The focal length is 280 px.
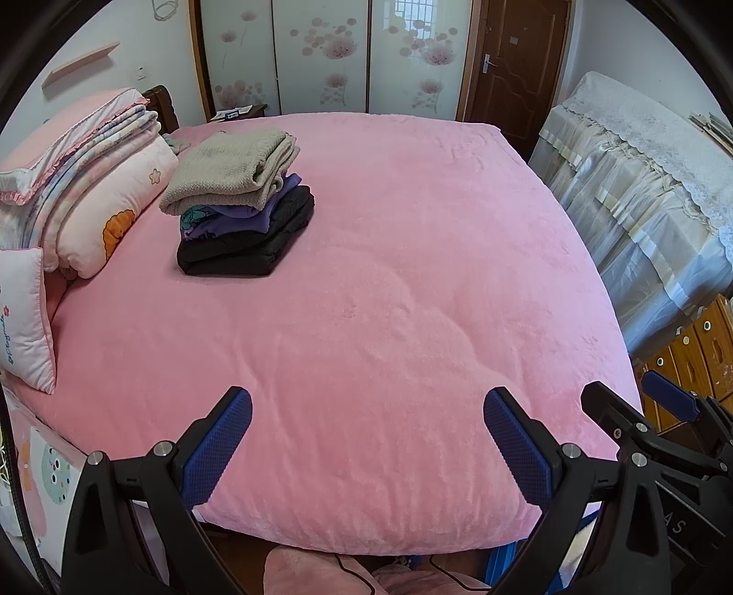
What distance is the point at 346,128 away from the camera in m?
1.097

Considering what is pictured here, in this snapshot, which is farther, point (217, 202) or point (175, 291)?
point (175, 291)

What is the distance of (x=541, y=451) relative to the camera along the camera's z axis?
0.067 m

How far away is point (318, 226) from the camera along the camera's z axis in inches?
25.88

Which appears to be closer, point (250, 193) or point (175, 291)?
point (250, 193)

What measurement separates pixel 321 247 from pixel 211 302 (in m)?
0.267

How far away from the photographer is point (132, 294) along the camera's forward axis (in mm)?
531

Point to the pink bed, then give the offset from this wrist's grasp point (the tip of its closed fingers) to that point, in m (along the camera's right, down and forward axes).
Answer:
(390, 298), offset (0.048, -0.057, 0.397)

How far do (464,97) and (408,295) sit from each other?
6.483 feet

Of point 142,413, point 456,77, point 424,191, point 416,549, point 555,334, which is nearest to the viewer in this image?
point 416,549

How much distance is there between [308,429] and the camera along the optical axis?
1.270 ft

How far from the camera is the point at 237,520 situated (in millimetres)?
301

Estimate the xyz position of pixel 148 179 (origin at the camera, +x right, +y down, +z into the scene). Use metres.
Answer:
(-0.761, -0.460, 0.692)

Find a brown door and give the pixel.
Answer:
(518, 64)

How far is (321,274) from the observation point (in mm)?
561

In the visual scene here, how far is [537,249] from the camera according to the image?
2.030ft

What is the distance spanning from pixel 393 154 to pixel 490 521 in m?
1.077

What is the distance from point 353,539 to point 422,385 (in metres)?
0.264

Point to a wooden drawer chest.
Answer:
(697,357)

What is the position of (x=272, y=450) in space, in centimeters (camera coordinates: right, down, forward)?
(-13.6, 20.9, 36.6)
